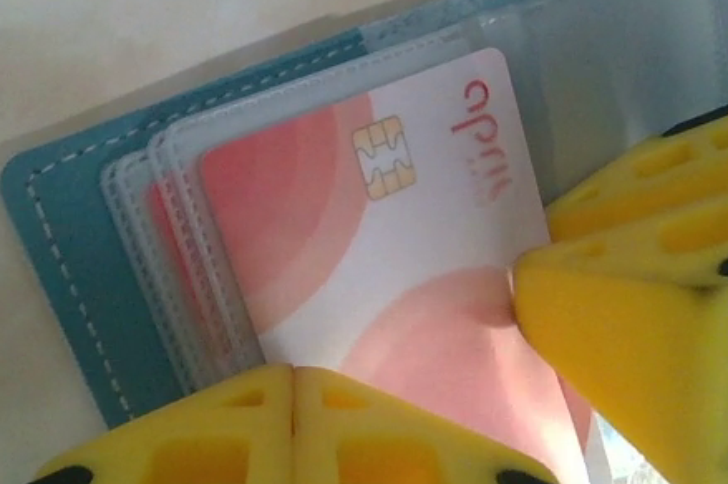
Could you tell me how far to the left or right the small teal bifold card holder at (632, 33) is from the fingers? Roughly is fine.
right 3 inches

